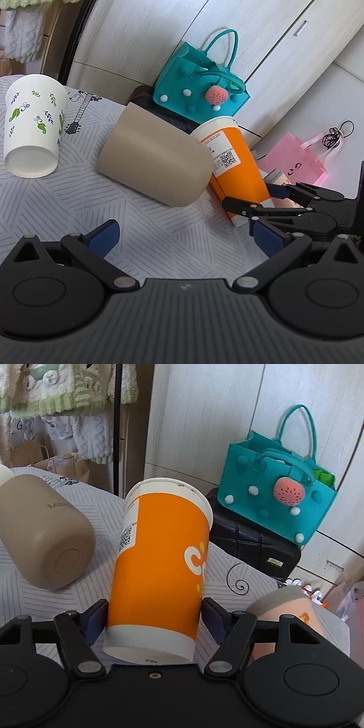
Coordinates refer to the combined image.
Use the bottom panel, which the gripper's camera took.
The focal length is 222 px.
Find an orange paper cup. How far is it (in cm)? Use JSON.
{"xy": [160, 571], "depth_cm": 13.2}
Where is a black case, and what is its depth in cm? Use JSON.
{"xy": [250, 548], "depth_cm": 57.1}
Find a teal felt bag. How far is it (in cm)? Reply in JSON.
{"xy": [283, 506], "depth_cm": 47.7}
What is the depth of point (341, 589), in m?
0.665
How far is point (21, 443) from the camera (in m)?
1.002
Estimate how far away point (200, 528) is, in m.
0.165
